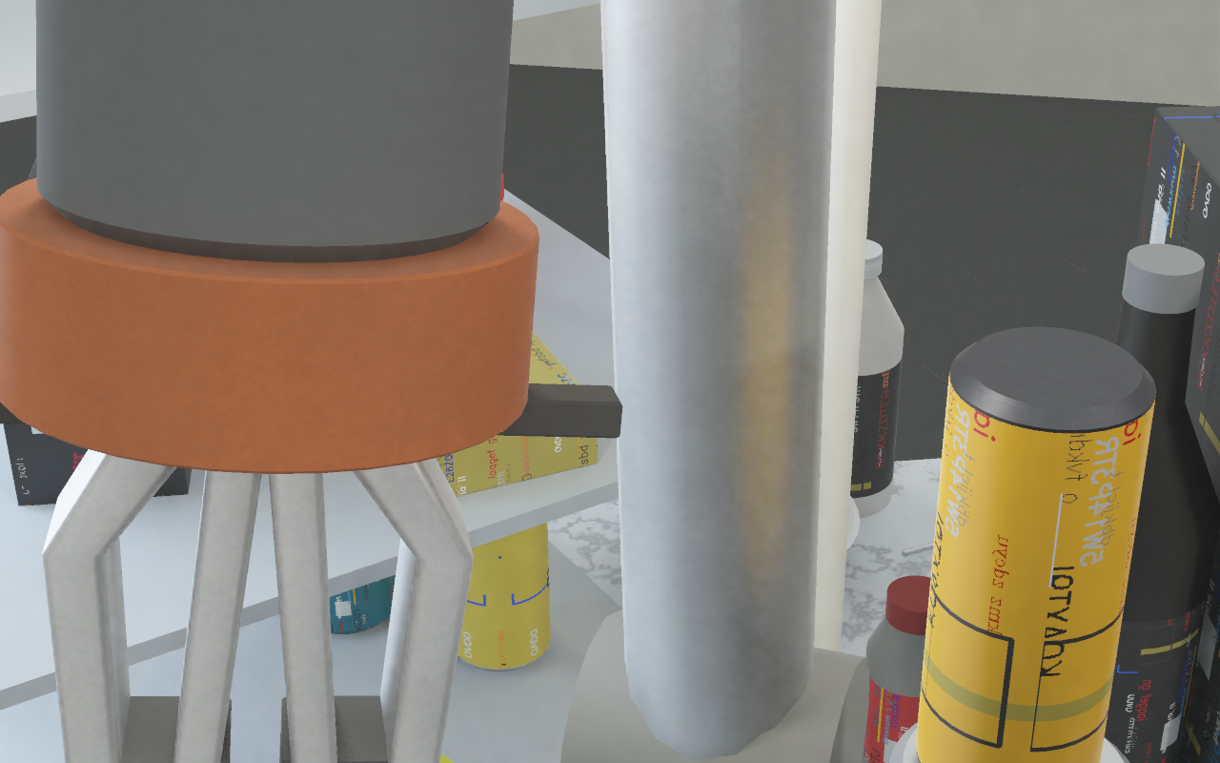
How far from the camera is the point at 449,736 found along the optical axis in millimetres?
954

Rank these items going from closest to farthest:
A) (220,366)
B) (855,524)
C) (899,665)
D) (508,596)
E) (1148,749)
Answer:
(220,366) < (1148,749) < (899,665) < (508,596) < (855,524)

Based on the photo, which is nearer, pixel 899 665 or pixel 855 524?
pixel 899 665

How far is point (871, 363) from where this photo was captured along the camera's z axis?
1092mm

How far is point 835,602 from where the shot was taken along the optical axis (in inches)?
33.87

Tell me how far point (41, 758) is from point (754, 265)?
0.571m

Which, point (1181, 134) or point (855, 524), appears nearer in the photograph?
point (1181, 134)

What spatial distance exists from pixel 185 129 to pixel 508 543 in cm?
72.4

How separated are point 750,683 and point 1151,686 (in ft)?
0.917

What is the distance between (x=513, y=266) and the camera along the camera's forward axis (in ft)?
0.874

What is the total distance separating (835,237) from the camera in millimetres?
772

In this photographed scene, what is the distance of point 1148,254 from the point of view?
761 mm

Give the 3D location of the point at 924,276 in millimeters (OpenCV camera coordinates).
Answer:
(530, -178, 3184)

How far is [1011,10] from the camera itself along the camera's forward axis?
386.5 cm

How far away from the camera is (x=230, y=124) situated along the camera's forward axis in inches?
9.53

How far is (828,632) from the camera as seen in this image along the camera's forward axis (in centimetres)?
86.7

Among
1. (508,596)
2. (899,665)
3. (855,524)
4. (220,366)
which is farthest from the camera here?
(855,524)

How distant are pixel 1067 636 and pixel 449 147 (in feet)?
0.994

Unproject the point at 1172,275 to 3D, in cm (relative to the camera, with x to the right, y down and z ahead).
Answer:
(22.2, -4.2, 74.4)

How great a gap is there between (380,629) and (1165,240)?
1.511ft

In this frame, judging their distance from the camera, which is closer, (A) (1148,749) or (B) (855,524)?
(A) (1148,749)

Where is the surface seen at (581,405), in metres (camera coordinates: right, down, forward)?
(-0.004, 0.004, 0.292)

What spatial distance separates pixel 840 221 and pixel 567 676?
33.8 centimetres
